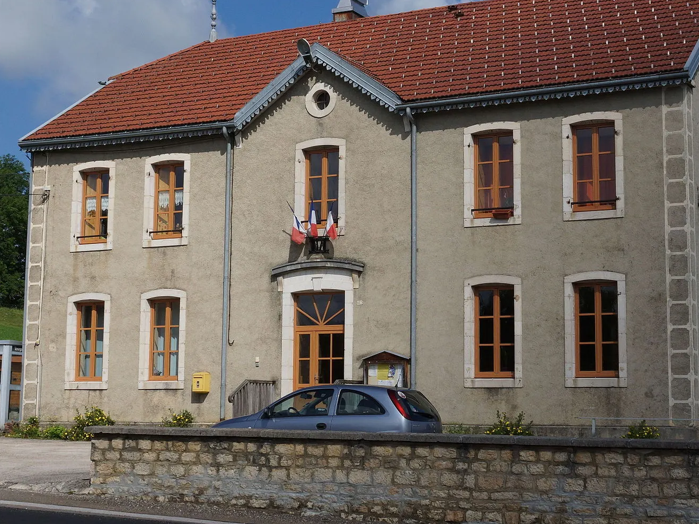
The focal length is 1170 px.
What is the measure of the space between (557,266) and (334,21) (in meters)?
10.9

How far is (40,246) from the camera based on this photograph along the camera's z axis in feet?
92.1

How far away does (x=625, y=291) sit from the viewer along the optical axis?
21.8m

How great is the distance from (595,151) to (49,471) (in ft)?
38.2

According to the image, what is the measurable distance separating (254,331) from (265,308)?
578mm

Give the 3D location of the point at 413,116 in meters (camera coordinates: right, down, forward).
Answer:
(1.32, -3.02, 24.06)

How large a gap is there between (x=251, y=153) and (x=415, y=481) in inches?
528

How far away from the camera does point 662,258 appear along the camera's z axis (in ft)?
70.5

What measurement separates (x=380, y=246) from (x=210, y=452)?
387 inches

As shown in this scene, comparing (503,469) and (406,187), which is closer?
(503,469)

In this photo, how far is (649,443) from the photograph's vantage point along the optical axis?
12303 mm

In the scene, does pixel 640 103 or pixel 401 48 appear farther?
pixel 401 48

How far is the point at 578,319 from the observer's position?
22.3 m

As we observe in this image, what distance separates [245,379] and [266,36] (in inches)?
374

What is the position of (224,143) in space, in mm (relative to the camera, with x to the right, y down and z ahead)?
(-2790, -2662, 26131)

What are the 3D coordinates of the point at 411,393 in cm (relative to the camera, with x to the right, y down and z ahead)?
(91, 193, 1717)

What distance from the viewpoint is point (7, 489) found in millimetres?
16687

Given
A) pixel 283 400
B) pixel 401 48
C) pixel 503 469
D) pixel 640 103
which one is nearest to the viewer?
pixel 503 469

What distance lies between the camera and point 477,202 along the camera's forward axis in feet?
77.0

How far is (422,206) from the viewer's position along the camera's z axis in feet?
78.3

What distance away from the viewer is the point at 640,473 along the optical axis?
1238 centimetres

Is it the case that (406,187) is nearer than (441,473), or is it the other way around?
(441,473)

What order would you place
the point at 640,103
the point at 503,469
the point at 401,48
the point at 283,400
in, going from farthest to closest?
1. the point at 401,48
2. the point at 640,103
3. the point at 283,400
4. the point at 503,469
